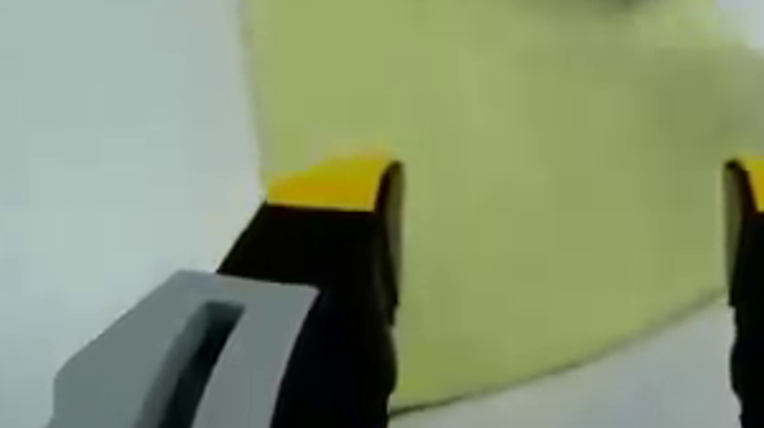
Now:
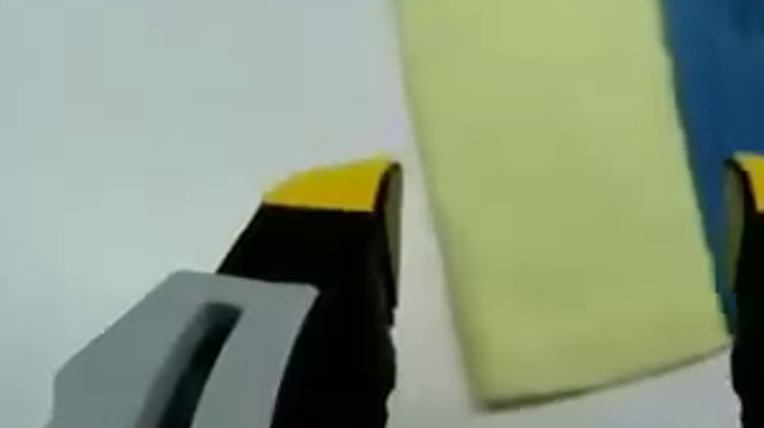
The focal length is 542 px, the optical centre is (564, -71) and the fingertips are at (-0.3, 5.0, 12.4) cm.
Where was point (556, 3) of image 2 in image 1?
out of view
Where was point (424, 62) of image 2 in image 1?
[271, 48]
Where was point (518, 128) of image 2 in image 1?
[371, 115]
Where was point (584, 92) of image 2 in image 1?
[448, 76]
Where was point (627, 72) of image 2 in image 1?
[498, 52]
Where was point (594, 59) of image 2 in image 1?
[461, 39]
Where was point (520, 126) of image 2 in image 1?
[374, 112]
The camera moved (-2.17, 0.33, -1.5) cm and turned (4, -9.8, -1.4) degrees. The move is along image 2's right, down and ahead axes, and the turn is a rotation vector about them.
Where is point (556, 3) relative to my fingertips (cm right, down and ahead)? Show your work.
In image 1: out of view, so can't triangulate
Estimated depth ≈ 28.2 cm
Right of the camera = (x − centre x) × depth ÷ focal length = (556 − 564) × 28.2 ÷ 542 = -0.4 cm
Down from the camera = (y − centre y) × depth ÷ focal length = (3 − (-71)) × 28.2 ÷ 542 = 3.9 cm
From the fingertips = (right, down, depth) − fingertips = (-0.4, 3.9, 28.2) − (-0.3, 5.0, 12.4) = (-0.1, -1.1, 15.8) cm
Between the fingers? no
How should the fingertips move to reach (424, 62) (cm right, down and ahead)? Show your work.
In image 1: (271, 48)
Lens distortion: too large to triangulate
Estimated depth ≈ 20.4 cm
Right of the camera ≈ -5.5 cm
Down from the camera ≈ 5.2 cm
From the fingertips = (right, down, depth) − fingertips = (-5.5, 5.2, 20.4) − (-0.3, 5.0, 12.4) = (-5.2, 0.2, 8.0) cm
Between the fingers? no
